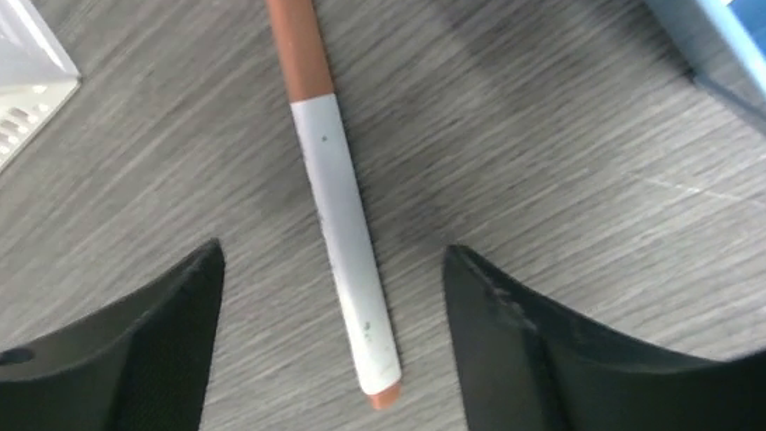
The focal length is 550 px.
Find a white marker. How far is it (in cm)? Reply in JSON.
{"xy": [292, 18], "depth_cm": 14.3}
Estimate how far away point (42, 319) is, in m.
0.216
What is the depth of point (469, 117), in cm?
14.3
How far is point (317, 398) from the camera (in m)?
0.182
